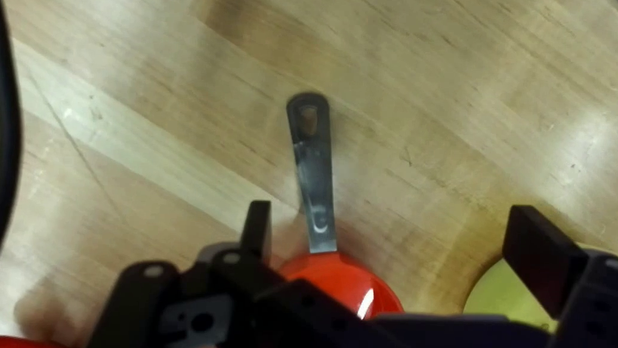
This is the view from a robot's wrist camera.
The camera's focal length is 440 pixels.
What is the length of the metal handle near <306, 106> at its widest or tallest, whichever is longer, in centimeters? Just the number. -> 7.6
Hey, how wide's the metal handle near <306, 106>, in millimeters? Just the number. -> 16
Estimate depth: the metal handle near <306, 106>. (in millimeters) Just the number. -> 212
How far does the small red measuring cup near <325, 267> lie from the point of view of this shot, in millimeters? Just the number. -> 203
